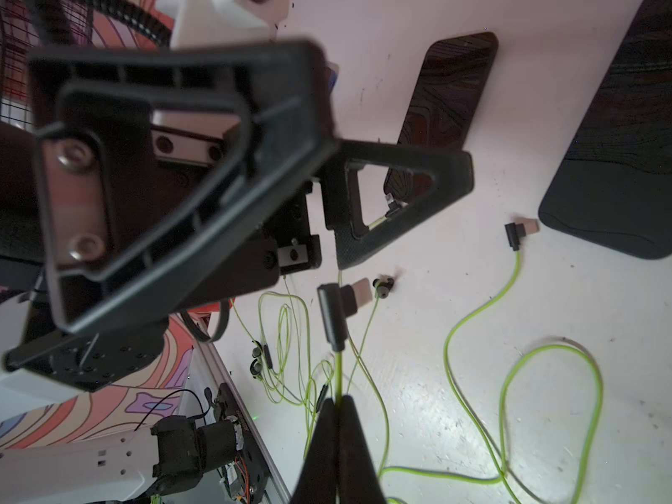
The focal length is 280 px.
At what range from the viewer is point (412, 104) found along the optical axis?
295 millimetres

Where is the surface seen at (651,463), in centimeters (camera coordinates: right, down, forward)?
(17.9, 11.2, 15.6)

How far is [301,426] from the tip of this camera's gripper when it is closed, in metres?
0.338

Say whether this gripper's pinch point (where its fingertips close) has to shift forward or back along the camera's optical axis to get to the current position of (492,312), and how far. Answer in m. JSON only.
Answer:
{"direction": "forward", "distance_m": 0.130}

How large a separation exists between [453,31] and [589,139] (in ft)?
0.562

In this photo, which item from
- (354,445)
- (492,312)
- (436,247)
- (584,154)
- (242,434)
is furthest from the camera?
(242,434)

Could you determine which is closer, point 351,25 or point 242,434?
point 351,25

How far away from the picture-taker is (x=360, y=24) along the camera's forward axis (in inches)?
15.08

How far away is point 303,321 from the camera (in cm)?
40.6

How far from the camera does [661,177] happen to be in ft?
0.528

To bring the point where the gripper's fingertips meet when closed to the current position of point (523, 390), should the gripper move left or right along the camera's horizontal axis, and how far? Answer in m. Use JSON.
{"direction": "right", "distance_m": 0.135}

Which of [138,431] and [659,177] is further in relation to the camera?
[138,431]

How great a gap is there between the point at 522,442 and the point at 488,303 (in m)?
0.094

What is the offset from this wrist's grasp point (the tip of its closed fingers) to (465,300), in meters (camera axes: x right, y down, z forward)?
(0.110, -0.011, 0.146)

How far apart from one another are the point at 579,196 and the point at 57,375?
0.358 metres

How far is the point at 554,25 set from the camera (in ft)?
0.701

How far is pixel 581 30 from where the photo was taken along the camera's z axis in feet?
0.660

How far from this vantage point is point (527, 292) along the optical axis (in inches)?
8.22

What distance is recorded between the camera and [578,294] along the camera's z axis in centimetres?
18.7

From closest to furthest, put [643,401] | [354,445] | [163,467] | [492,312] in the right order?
[354,445]
[643,401]
[492,312]
[163,467]

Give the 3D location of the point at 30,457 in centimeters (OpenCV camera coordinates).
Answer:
(-31.5, 19.8, 29.7)

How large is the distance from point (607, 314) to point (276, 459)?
430 millimetres

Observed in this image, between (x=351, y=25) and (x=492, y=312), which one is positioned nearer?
(x=492, y=312)

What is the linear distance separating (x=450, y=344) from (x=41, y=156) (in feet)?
0.871

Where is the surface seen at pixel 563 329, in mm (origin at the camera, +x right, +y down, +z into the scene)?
(157, 50, 191)

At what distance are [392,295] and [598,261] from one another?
167 millimetres

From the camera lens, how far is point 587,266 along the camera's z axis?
18.5cm
